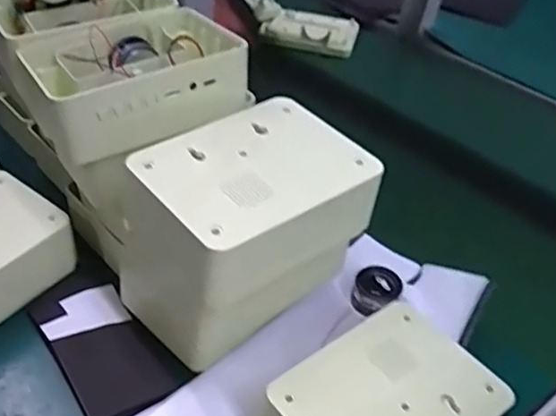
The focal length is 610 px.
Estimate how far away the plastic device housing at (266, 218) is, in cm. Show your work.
Opposite edges: (122, 301), (346, 136)
True size: about 20.3 cm
Size in pixels = sqrt((346 - 122)^2 + (301 - 136)^2) = 278 px
Depth = focal length * true size / size in pixels = 610 * 20.3 / 278 = 44.5 cm
